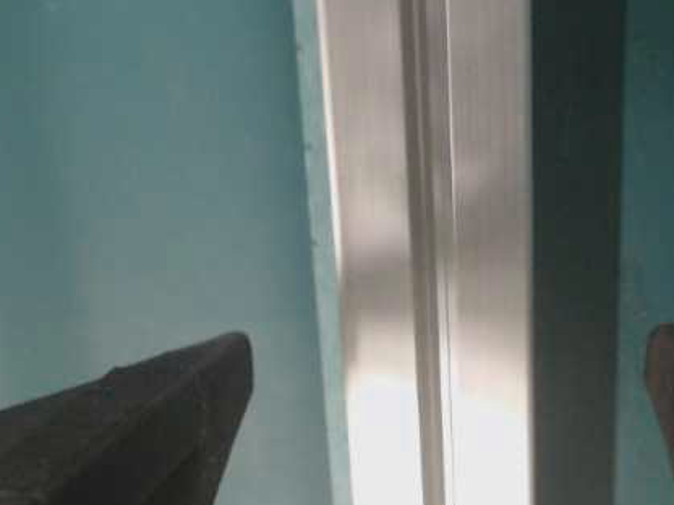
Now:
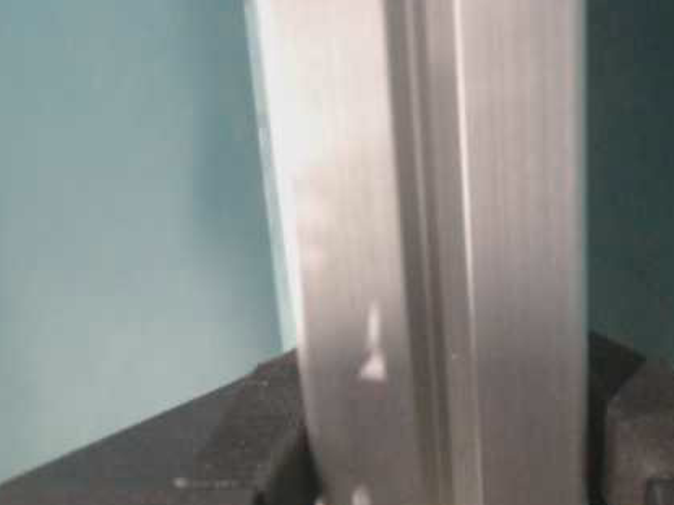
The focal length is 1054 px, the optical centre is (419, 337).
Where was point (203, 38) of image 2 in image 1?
[266, 96]
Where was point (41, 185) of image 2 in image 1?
[118, 217]
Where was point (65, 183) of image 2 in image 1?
[139, 216]
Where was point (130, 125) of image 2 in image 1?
[199, 168]
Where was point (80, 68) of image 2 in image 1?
[158, 119]
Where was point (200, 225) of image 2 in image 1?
[254, 255]
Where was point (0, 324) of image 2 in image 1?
[74, 337]
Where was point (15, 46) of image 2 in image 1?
[104, 98]
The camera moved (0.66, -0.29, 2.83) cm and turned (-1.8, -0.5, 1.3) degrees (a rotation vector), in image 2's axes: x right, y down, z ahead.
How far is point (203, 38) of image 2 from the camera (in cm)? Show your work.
Match in image 1: (266, 96)
Lens distortion: small
Corrected for the turn = (266, 96) rotated by (1.8, 0.5, -1.3) degrees = (268, 65)
Disparity in x = 268 - 203 = 65 px
Pixels from centre = 268 - 419 = -151 px
Depth = (focal length · move right - pixels from centre · move ahead) / disparity = (1054 · 0.66 - (-151) · 2.83) / 65 = (695.64 - (-427.33)) / 65 = 1122.97 / 65 = 17.3 cm
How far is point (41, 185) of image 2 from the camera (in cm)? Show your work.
Match in image 1: (118, 217)
Lens distortion: small
Corrected for the turn = (118, 217) rotated by (1.8, 0.5, -1.3) degrees = (124, 190)
Disparity in x = 124 - 41 = 83 px
Pixels from centre = 124 - 419 = -295 px
Depth = (focal length · move right - pixels from centre · move ahead) / disparity = (1054 · 0.66 - (-295) · 2.83) / 83 = (695.64 - (-834.85)) / 83 = 1530.49 / 83 = 18.4 cm
